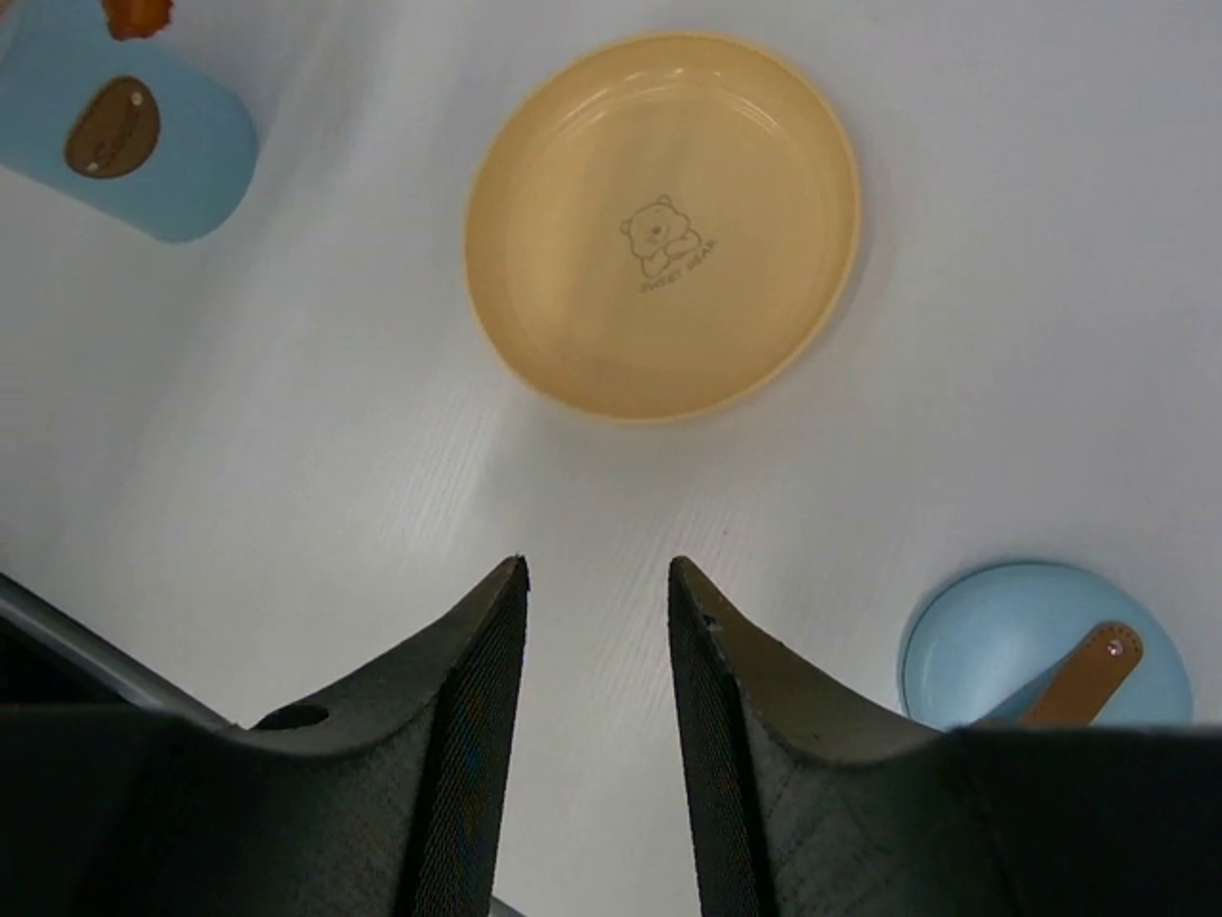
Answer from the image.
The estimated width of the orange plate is 19.6 centimetres.
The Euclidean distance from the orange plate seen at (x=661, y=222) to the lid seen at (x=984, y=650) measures 25.2 centimetres.
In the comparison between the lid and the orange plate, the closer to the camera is the lid.
